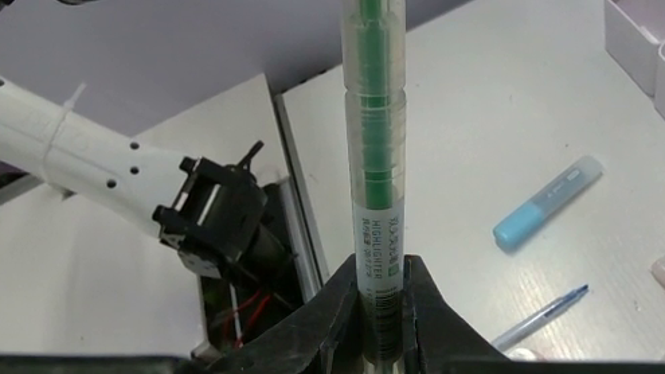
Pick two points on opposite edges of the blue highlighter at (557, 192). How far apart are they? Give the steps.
Physical span ≈ 12.2 cm
Opposite edges: (498, 244), (595, 160)
Span in the image = √((595 - 498)² + (244 - 160)²) = 128 px
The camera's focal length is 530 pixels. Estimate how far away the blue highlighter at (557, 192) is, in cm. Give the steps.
Depth = focal length · physical span / span in the image = 530 · 12.2 / 128 = 50.5 cm
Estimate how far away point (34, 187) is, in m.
0.752
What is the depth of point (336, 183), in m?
0.580
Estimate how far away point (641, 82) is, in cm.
51.7
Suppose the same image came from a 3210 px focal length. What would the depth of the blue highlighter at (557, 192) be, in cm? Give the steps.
Depth = focal length · physical span / span in the image = 3210 · 12.2 / 128 = 306.0 cm
